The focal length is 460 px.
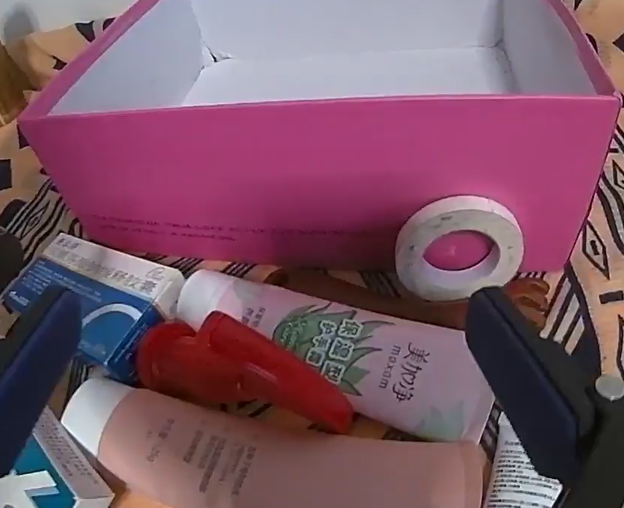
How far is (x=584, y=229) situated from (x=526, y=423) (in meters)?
0.188

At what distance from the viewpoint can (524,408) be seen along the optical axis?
84mm

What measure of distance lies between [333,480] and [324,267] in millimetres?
120

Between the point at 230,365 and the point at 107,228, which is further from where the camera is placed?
the point at 107,228

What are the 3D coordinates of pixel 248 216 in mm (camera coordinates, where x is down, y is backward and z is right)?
(-18, -224, -31)

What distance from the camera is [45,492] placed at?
0.138 metres

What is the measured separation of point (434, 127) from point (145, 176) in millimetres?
140

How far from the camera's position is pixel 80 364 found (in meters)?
0.225

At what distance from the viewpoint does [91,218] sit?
0.260 m

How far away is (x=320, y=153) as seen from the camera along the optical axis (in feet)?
0.600

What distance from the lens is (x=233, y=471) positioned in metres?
0.157

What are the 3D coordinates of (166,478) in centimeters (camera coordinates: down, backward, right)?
(8.8, -15.4, -5.2)

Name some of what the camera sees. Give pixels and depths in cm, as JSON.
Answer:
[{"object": "matte pink box", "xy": [327, 170], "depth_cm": 19.0}]

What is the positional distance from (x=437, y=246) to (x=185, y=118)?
130 millimetres

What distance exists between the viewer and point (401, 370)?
0.182 meters

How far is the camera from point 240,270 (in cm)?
25.8

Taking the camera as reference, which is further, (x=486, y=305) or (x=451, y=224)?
(x=451, y=224)

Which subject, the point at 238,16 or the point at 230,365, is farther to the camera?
the point at 238,16
